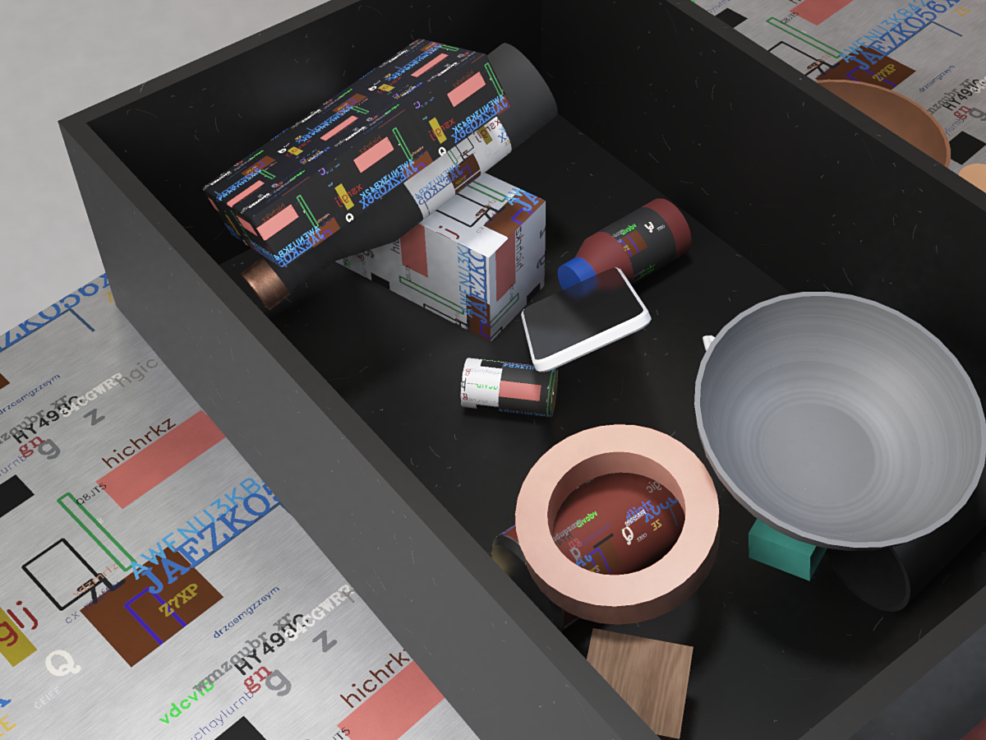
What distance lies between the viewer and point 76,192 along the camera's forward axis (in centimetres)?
234.8

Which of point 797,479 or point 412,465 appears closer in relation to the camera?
point 797,479

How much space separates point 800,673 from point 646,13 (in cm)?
46.8

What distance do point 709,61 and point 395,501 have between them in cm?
42.5

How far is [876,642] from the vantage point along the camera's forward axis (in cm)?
82.3

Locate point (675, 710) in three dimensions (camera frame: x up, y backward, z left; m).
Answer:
(-0.179, -0.736, -0.096)

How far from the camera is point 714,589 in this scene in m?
0.85

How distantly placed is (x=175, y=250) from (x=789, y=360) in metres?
0.36

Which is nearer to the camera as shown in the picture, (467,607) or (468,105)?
(467,607)

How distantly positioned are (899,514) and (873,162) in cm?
23.4

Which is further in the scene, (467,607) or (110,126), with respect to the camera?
(110,126)

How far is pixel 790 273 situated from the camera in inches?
39.34

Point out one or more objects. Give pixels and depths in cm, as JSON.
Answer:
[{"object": "battery", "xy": [509, 387], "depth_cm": 91.8}, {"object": "block", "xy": [645, 677], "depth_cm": 74.9}]

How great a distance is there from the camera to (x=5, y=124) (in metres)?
2.47

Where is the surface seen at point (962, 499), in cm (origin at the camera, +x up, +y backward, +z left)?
(-6.8, -73.9, -24.8)

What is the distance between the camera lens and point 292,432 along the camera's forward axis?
0.79 metres

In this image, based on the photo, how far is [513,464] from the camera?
2.994 feet

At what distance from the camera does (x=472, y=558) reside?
0.67m
